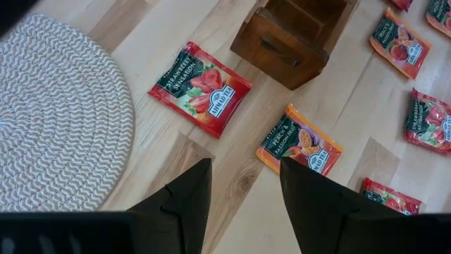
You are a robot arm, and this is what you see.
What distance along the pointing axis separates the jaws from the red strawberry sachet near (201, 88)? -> 115 mm
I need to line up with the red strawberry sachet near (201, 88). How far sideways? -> 34 mm to the left
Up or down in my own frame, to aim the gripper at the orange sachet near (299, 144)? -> down
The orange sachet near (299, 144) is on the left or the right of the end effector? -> right
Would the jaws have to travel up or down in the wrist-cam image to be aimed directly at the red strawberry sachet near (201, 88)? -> up
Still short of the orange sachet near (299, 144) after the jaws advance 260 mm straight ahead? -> no
